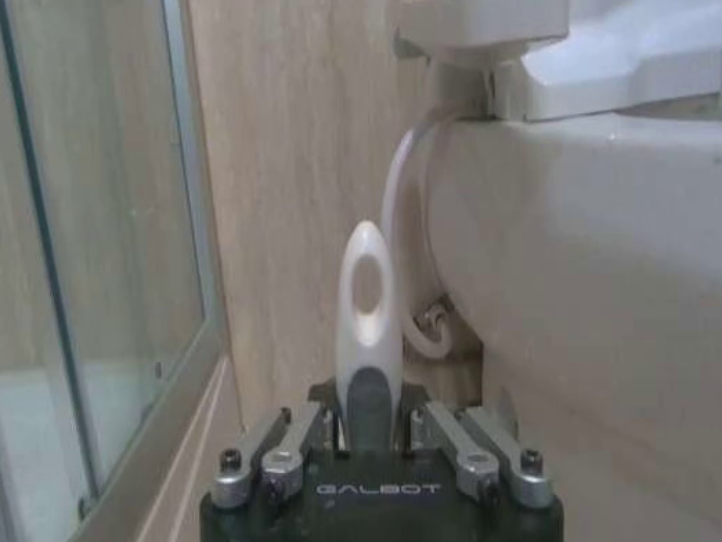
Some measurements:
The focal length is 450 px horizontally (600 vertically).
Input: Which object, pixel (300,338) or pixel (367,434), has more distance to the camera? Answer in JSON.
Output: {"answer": "pixel (300,338)"}
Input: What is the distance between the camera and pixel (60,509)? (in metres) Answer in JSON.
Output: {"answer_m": 0.392}
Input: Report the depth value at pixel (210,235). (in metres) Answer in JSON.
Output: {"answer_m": 0.690}
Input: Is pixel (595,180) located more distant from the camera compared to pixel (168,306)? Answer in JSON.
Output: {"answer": false}
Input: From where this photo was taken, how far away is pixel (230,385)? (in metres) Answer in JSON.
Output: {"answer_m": 0.709}
